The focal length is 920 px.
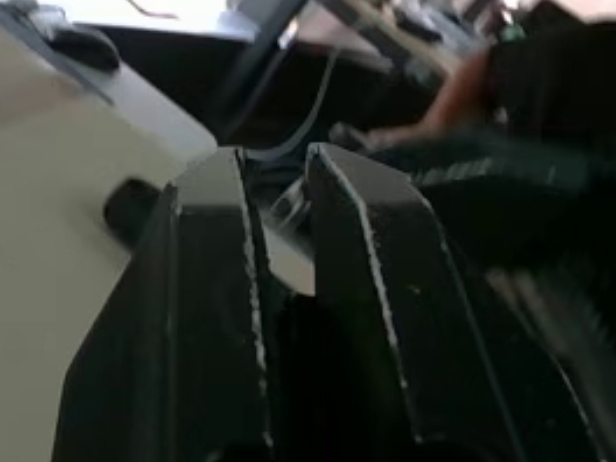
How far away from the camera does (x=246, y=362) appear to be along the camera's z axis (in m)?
0.063

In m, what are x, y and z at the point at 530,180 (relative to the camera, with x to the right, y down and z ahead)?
(0.035, -0.008, 0.154)

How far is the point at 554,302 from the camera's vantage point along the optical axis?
16.0 centimetres

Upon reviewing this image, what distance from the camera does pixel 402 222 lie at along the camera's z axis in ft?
0.259

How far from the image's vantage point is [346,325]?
74mm

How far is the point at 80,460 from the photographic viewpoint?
62 mm

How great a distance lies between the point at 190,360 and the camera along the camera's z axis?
63 millimetres

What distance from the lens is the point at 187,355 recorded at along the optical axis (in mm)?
63

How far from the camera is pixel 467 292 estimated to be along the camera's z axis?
0.238 ft

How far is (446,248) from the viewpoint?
0.253ft
